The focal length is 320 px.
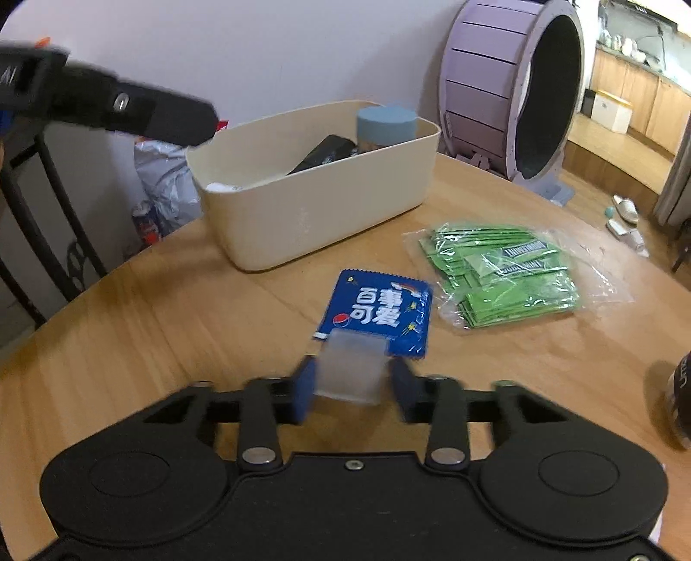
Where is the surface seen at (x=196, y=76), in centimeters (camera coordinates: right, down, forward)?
(-35.8, -47.8, 54.8)

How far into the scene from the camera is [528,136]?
124.5cm

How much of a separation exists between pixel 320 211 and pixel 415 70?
1.019 m

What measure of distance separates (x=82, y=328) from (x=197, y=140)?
20.2cm

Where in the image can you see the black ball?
(683, 399)

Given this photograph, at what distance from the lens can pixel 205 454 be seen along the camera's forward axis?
52 millimetres

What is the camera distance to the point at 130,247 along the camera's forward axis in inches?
25.80

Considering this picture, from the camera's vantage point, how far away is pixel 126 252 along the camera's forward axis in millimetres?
648

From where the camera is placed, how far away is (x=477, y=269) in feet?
0.683

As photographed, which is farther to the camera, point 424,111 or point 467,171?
point 424,111

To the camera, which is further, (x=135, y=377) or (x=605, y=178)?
(x=605, y=178)

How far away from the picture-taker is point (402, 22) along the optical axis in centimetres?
75.5

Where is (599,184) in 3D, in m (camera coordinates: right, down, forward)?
(1.420, -0.594, 1.391)

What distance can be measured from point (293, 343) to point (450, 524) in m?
0.155

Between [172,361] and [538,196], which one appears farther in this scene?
[538,196]

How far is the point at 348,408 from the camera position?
0.507ft

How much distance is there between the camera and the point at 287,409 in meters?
0.096

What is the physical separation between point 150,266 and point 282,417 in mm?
211
